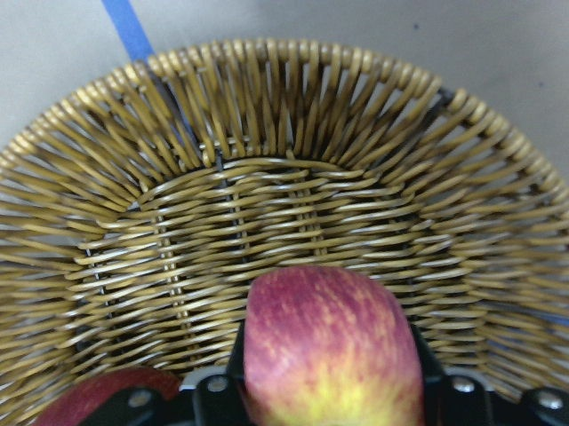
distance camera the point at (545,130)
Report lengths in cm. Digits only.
17.7
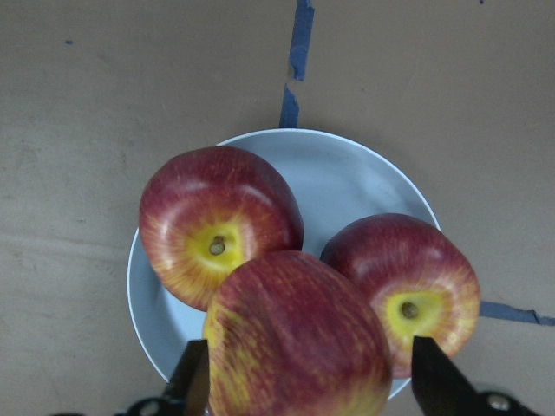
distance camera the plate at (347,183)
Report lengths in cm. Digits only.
22.9
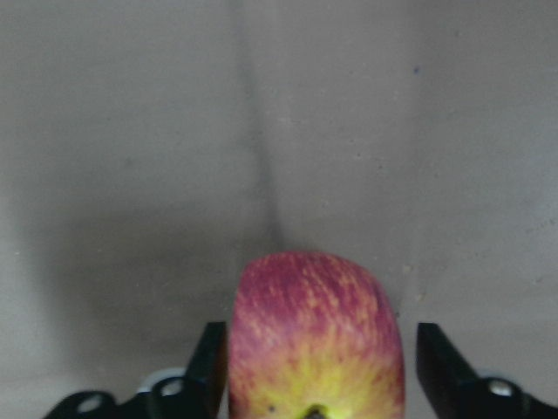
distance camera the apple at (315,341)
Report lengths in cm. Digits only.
11.9
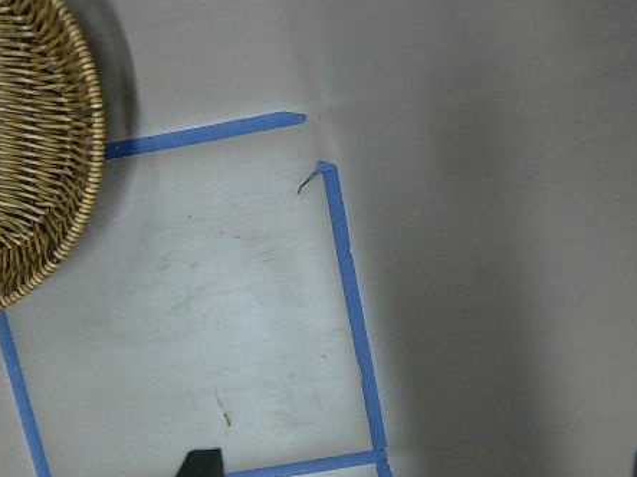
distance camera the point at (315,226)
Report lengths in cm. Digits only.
43.6
